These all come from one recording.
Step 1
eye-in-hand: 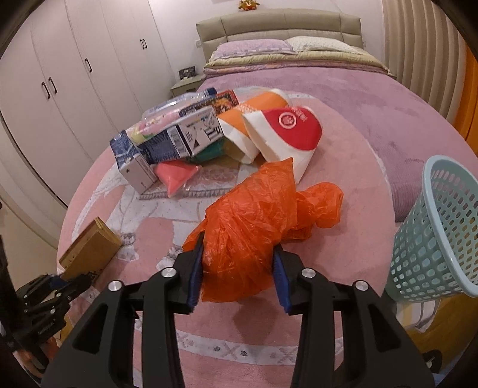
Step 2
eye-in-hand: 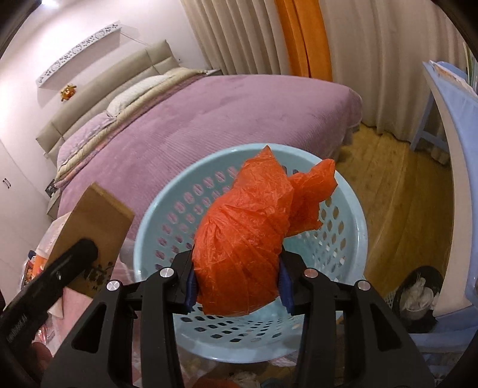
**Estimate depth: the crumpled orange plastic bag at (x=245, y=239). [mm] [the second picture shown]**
Around 88 millimeters

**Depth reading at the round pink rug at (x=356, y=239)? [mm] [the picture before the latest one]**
Around 138 millimeters

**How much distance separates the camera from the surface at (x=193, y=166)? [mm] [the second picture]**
Around 266 millimeters

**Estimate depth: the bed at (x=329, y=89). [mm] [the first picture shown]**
Around 784 millimeters

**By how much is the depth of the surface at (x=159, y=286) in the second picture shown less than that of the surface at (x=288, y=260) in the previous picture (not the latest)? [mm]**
24 millimeters

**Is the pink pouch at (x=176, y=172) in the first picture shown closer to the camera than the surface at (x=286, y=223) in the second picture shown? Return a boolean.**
False

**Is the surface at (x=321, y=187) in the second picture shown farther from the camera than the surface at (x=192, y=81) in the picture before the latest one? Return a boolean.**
False

